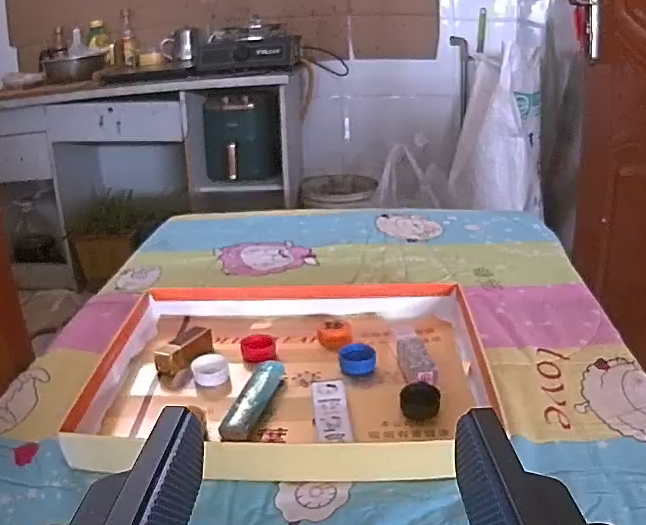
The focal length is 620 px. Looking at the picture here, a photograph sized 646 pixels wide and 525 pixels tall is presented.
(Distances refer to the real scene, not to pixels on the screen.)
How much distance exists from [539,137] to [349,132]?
2.763 ft

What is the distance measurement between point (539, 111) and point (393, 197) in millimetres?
616

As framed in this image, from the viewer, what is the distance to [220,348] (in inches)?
21.49

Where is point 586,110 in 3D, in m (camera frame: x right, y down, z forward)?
(0.562, -0.325, 1.208)

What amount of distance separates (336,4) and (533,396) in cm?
207.9

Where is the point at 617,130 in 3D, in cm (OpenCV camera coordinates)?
(55.7, -25.0, 105.7)

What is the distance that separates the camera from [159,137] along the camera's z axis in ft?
6.42

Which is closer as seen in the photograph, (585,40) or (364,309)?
(364,309)

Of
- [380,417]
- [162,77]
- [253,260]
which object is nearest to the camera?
[380,417]

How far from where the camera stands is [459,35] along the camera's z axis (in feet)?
7.33

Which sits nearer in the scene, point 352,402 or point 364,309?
point 352,402

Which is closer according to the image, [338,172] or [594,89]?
[594,89]

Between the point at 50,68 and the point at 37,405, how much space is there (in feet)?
6.16

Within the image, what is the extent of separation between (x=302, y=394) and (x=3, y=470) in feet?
0.78

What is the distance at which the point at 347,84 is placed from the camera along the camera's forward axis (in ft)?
7.60

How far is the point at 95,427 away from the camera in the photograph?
0.43 meters

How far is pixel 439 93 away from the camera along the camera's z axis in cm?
231.2

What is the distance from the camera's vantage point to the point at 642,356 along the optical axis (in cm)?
97.3

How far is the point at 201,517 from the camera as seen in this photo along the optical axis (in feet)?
1.17

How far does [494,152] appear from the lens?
1.64m

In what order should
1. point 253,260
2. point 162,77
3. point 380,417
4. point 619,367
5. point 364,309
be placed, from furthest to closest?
point 162,77 → point 253,260 → point 364,309 → point 619,367 → point 380,417

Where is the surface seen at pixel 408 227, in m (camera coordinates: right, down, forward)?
(0.113, -0.046, 0.815)

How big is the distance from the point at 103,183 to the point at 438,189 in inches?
52.17
